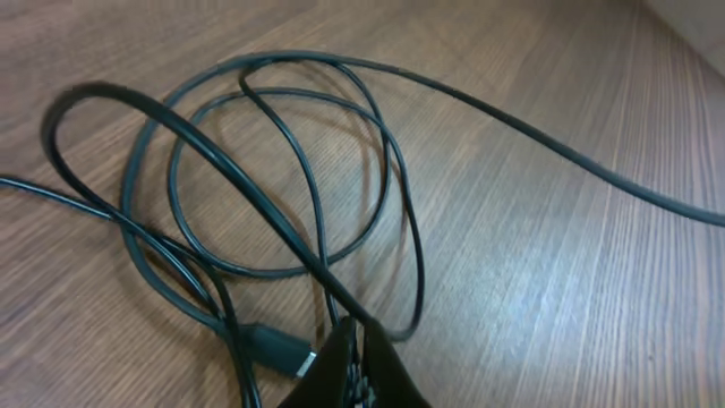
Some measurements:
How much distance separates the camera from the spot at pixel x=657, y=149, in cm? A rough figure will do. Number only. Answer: 39
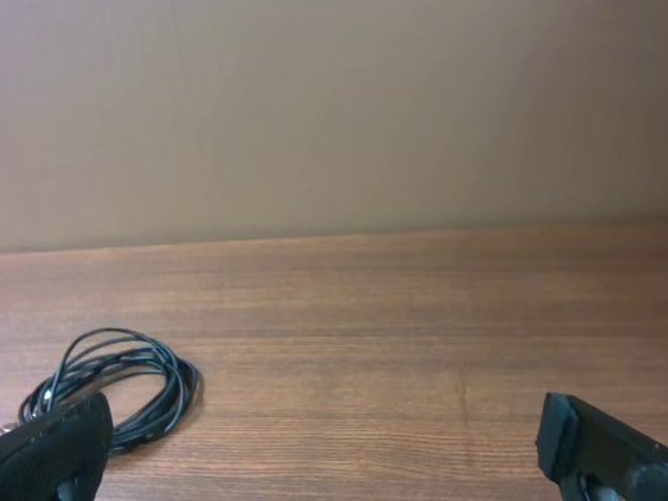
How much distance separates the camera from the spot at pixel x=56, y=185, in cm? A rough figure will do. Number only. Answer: 65
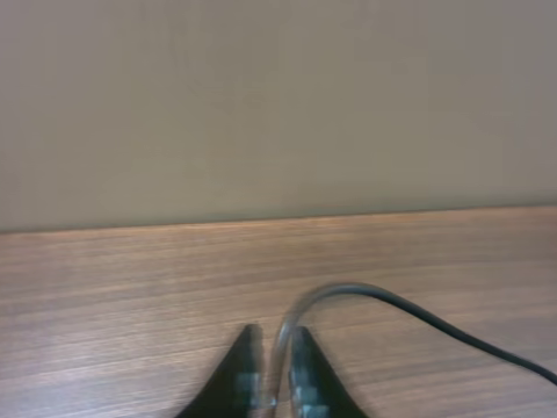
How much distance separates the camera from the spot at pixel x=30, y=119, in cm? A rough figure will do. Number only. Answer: 39
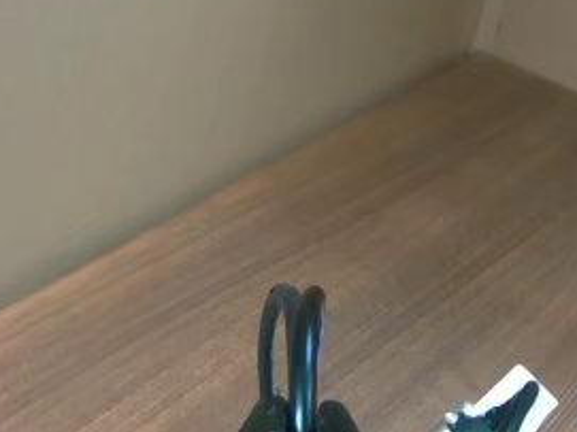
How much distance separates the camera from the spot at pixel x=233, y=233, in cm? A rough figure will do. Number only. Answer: 65
